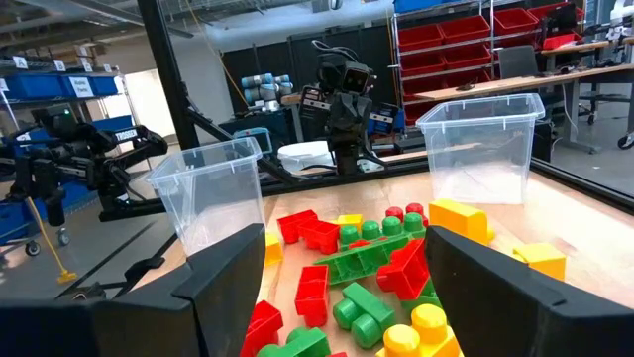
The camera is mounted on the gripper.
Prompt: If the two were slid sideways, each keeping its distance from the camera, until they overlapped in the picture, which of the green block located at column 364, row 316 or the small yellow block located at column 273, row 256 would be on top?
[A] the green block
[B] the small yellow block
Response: A

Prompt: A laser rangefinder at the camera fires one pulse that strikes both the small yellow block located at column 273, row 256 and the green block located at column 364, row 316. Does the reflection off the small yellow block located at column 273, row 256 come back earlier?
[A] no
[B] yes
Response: A

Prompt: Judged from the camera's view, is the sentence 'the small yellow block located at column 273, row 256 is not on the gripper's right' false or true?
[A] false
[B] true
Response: B

